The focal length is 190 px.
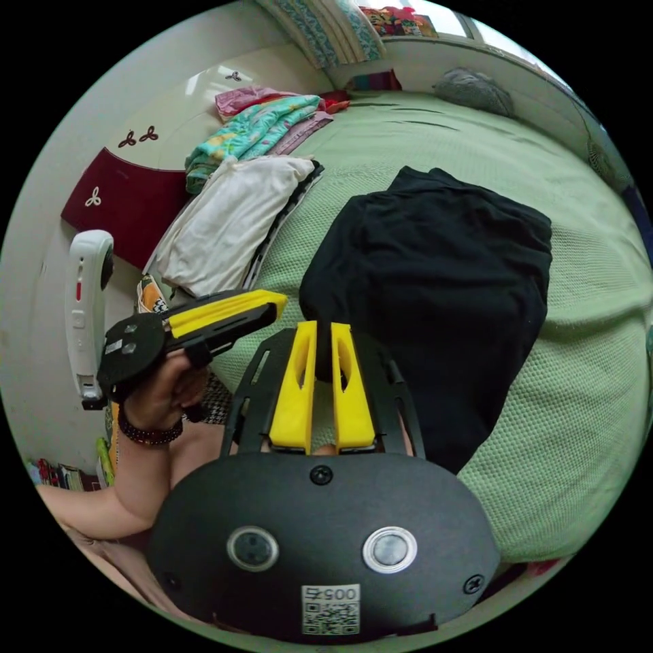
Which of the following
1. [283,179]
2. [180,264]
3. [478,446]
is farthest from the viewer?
[180,264]

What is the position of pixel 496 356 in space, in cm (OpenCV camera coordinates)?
(17.9, 2.7, 15.5)

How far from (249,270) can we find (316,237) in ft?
0.404

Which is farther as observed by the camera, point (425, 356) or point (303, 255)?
point (303, 255)

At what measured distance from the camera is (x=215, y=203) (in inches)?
10.30

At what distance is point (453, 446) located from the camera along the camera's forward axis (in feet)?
0.494

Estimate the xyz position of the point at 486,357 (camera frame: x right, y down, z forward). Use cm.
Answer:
(16.9, 2.8, 16.0)

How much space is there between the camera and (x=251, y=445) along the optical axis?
56 mm

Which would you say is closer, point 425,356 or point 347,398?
point 347,398

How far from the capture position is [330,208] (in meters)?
0.285

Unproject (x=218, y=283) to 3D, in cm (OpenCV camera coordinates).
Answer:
(-16.8, -7.2, 25.6)

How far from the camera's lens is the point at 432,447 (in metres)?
0.160

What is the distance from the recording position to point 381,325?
0.695ft

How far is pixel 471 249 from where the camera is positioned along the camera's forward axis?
7.52 inches

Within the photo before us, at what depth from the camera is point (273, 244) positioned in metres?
0.314

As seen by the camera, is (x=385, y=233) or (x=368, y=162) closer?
(x=385, y=233)

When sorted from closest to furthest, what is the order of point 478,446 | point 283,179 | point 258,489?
point 258,489 < point 478,446 < point 283,179

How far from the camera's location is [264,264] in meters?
0.310

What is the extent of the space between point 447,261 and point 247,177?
0.350 m

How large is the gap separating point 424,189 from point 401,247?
0.117 meters

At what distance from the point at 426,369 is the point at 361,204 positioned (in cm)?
25.3

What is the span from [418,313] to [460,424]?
130mm

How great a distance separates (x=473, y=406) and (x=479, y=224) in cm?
23.0
